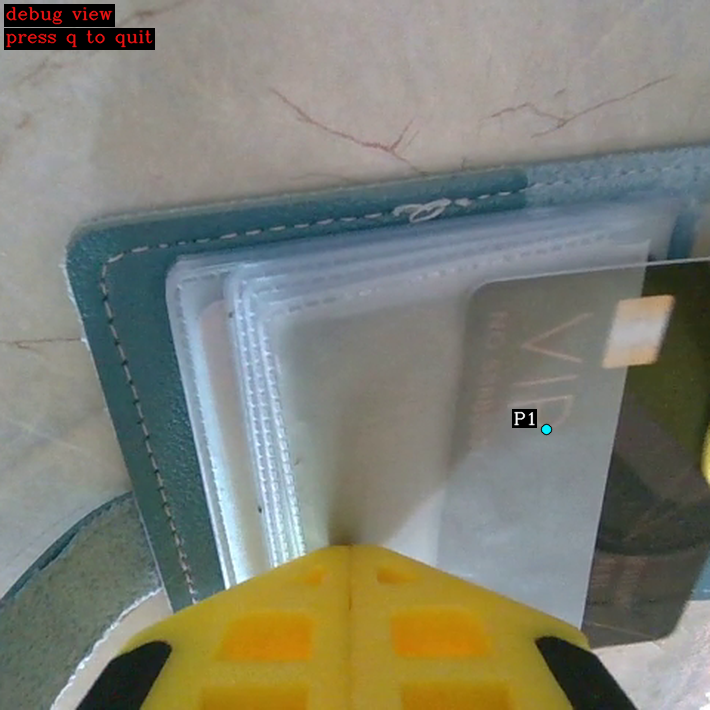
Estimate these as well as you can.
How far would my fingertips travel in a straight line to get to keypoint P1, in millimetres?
about 39 mm
